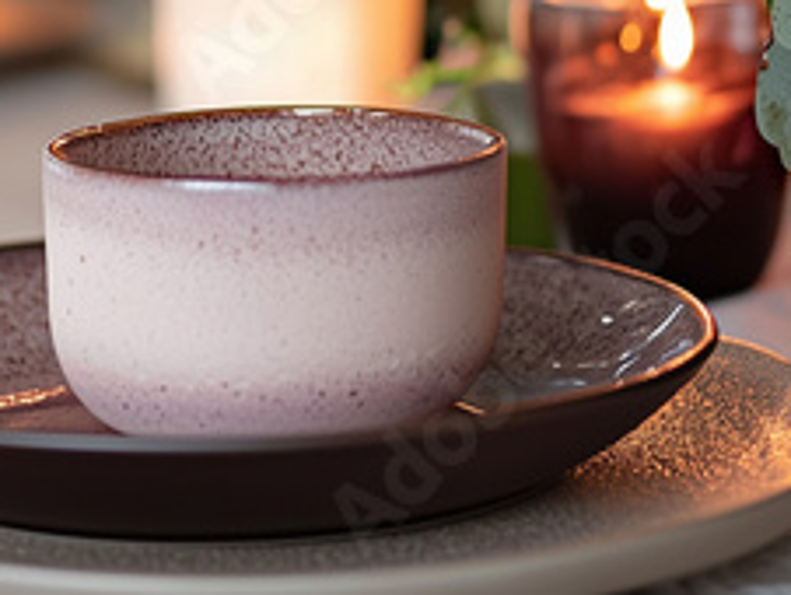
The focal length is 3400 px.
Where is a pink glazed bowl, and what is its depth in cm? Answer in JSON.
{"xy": [274, 267], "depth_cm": 67.3}
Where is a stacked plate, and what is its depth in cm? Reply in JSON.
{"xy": [222, 530], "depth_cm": 66.1}
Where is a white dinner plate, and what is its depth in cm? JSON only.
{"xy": [274, 582], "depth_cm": 63.2}
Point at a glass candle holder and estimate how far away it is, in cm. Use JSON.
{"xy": [656, 113], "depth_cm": 92.0}
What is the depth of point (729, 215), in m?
0.92
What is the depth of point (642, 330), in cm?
75.0
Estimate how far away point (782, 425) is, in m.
0.72
